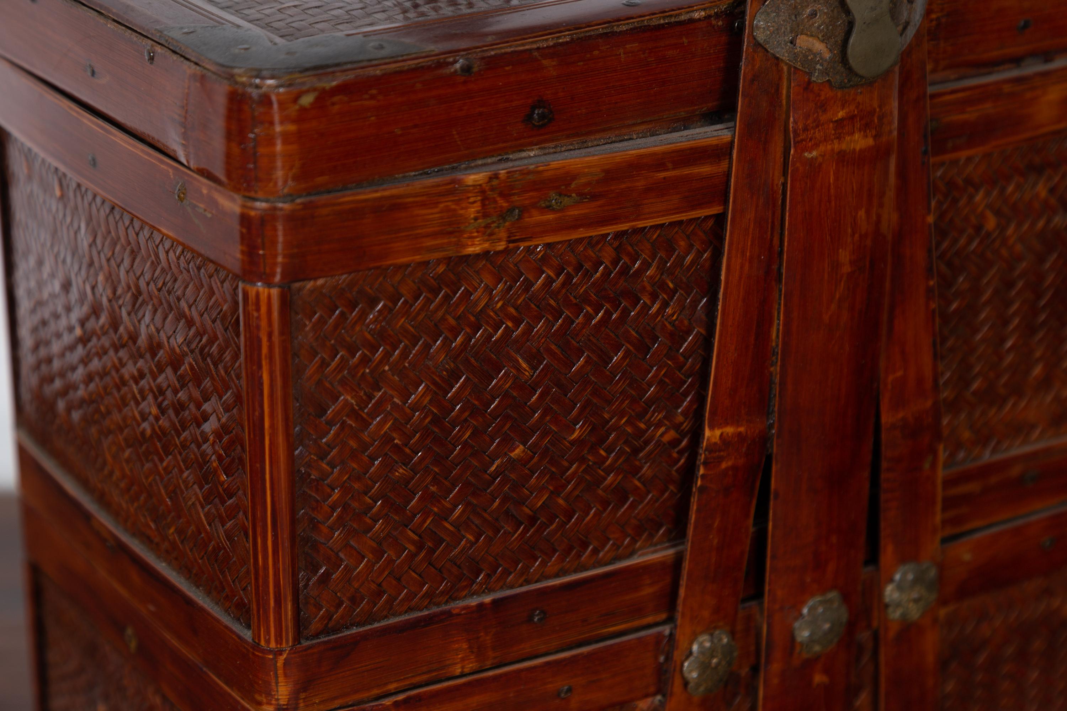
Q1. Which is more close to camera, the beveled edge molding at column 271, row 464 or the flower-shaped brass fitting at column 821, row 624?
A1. the beveled edge molding

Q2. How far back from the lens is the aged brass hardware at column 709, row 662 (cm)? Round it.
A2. around 72 centimeters

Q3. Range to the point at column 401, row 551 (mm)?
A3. around 658 millimeters

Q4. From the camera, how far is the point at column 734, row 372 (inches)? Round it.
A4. around 27 inches

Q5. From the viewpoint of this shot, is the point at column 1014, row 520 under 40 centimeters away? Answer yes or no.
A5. no

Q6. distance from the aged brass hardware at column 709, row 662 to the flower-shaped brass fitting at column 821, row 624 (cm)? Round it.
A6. around 4 centimeters

